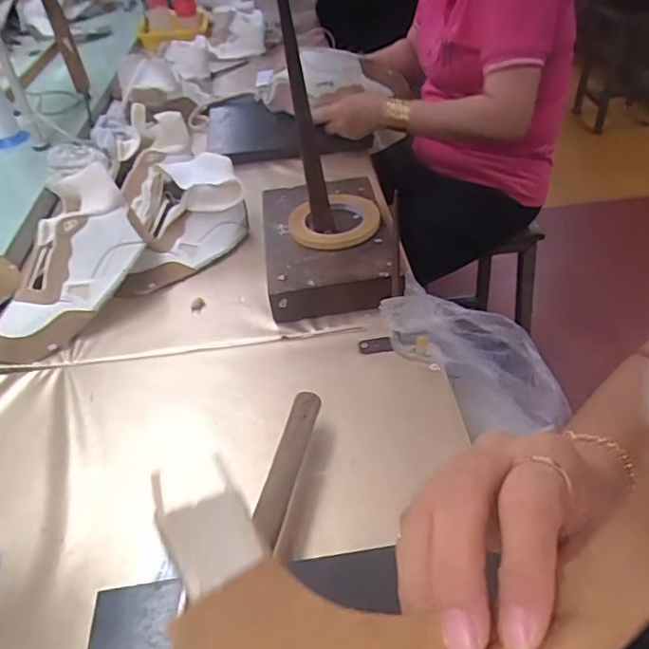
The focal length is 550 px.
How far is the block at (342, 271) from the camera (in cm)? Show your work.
Edges: (330, 181), (330, 315)
Actual size ≈ 17.6 cm
Apparent size = 315 - 181 = 134 px
Distance from the camera = focal length × actual size / apparent size = 550 × 17.6 / 134 = 72.2 cm
